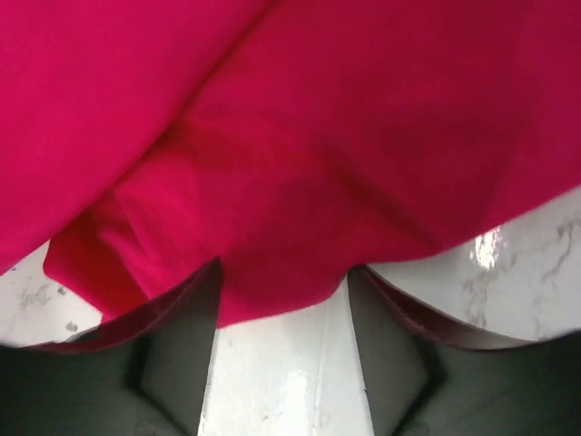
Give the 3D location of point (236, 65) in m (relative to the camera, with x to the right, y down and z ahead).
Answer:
(-0.020, -0.057, 0.132)

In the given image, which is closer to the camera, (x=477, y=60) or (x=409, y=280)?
(x=477, y=60)

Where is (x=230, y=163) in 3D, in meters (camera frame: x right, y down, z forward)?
(-0.024, -0.022, 0.145)

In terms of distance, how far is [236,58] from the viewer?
0.432ft

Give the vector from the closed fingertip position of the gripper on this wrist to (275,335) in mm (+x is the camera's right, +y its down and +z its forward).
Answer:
(-5, 37, 25)

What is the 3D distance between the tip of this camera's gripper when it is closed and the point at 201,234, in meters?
0.04

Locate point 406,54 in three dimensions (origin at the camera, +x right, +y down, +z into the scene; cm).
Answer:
(3.9, -5.4, 11.7)

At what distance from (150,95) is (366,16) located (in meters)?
0.08

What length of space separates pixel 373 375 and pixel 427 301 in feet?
0.17

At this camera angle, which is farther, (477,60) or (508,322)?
(508,322)

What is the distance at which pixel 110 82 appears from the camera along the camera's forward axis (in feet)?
0.46

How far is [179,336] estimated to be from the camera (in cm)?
9.0

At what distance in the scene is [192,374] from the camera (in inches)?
4.01

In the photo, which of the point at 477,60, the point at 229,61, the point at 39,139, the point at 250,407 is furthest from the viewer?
the point at 250,407

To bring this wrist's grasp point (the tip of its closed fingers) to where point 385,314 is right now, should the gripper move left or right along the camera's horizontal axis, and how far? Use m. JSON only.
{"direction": "right", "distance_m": 0.027}

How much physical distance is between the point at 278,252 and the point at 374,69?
0.08 m

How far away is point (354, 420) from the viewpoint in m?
0.17

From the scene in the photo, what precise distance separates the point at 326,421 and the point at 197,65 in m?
0.17

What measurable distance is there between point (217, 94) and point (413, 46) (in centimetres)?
7.3

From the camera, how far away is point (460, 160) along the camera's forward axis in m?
0.12

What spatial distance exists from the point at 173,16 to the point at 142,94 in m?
0.03

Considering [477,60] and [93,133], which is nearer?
[477,60]

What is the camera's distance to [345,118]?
0.13m

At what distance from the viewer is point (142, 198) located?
0.525 ft

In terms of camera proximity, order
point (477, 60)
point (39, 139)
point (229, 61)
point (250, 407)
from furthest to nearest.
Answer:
point (250, 407)
point (39, 139)
point (229, 61)
point (477, 60)

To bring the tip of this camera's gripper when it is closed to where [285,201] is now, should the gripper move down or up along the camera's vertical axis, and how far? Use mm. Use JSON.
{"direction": "up", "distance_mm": 28}

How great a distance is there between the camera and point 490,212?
0.405ft
